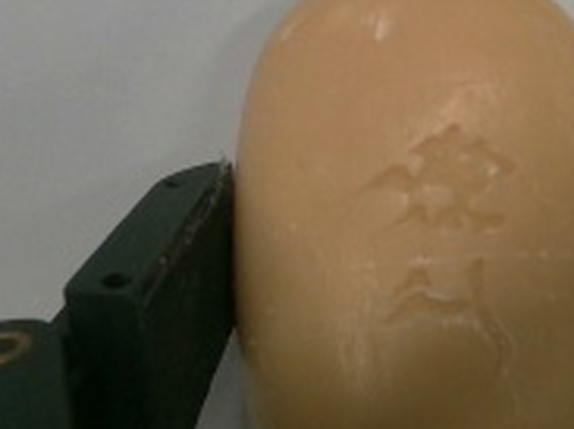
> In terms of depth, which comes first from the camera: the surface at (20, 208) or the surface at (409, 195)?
surface at (409, 195)
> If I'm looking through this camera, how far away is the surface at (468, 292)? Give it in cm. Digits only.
7.7
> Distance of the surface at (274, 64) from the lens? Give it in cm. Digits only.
9.2
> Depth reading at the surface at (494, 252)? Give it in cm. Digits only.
7.7
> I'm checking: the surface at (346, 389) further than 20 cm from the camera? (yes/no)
No
